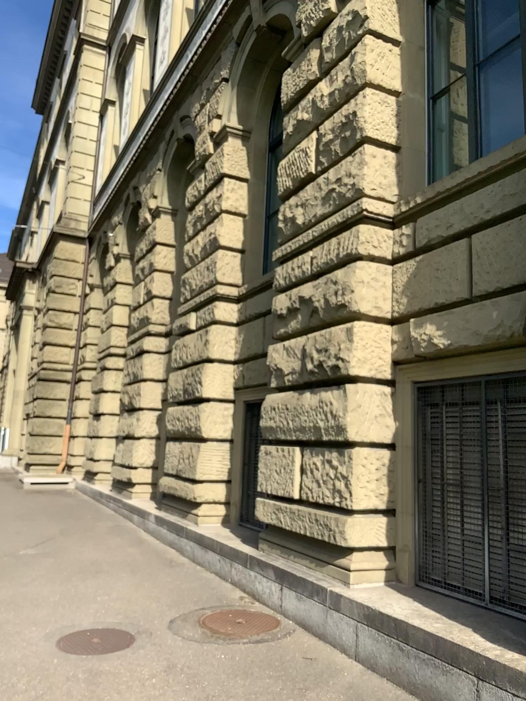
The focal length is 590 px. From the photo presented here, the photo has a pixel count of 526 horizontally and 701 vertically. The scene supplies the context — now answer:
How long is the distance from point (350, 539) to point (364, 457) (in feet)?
2.06

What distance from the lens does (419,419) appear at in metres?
4.65

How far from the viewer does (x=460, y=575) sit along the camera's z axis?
4.20 metres

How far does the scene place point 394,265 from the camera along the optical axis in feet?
16.0

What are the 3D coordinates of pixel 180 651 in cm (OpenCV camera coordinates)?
(-53, 203, 388)

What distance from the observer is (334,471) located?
4723mm

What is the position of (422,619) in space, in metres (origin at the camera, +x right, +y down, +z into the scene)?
(0.99, 1.71, 3.64)

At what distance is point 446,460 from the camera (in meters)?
4.40

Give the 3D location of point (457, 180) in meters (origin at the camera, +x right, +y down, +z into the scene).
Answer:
(1.43, -1.18, 4.29)

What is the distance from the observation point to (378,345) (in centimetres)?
475

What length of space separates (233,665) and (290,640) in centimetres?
57

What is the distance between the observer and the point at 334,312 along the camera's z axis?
495 centimetres

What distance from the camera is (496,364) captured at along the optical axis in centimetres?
398

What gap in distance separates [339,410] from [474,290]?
4.63ft

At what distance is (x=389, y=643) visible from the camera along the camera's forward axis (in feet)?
11.9

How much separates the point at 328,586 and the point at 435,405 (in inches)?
61.8
